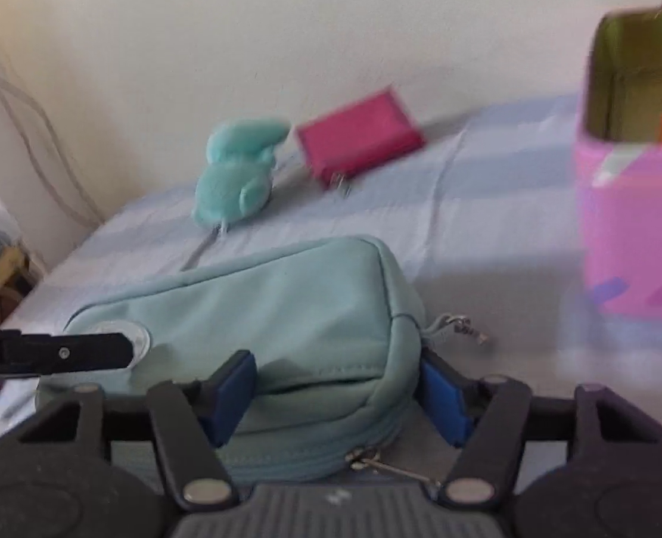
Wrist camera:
nearer the camera? the surface at (15,33) or the teal plush located at (238,180)
The teal plush located at (238,180)
If you stretched a string from the surface at (411,214) straight to the teal plush located at (238,180), how long would it be?
Approximately 16.7 cm
Distance of the surface at (411,214) from camera < 10 cm?
Nope
Work out how far the surface at (419,91) is from the camera's viewpoint.
Approximately 40.9 cm
If I'm looking through this camera, how far away is the surface at (619,203)?
Approximately 11.3 cm
whats closer to the camera the surface at (384,399) or the surface at (650,2)
The surface at (384,399)
How far off is the surface at (484,124) from whoever took this picture?
Approximately 30.3 cm
